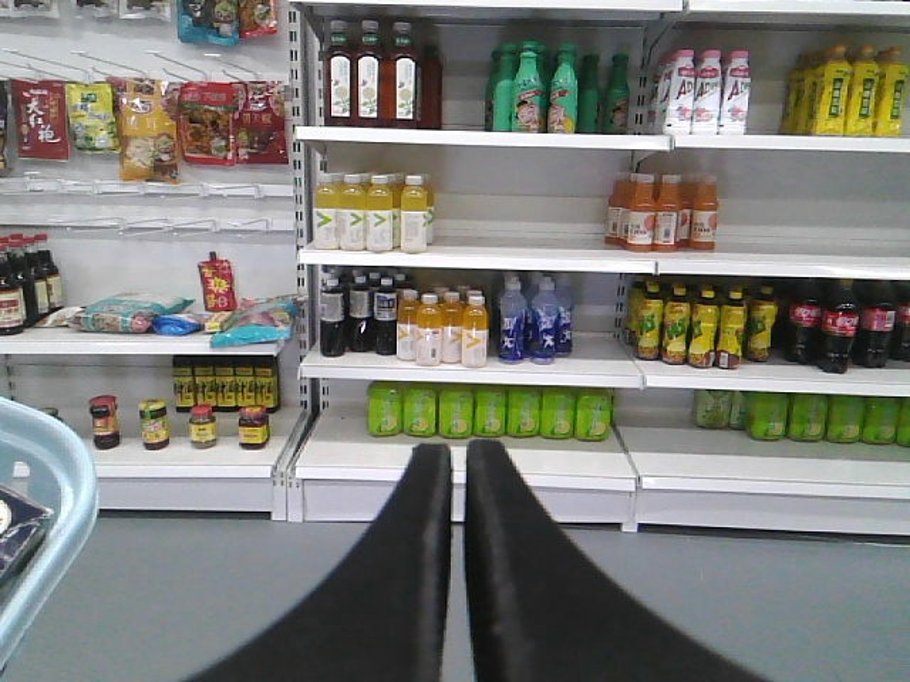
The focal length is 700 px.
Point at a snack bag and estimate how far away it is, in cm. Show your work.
Location: (260, 117)
Endpoints: (261, 81), (261, 162)
Apparent span = 162 - 81 = 81 px
True span ~ 21.7 cm
Depth = focal length * true span / apparent span = 700 * 21.7 / 81 = 187.5 cm
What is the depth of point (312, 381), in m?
2.110
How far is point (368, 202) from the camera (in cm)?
173.9
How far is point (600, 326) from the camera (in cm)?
208.1
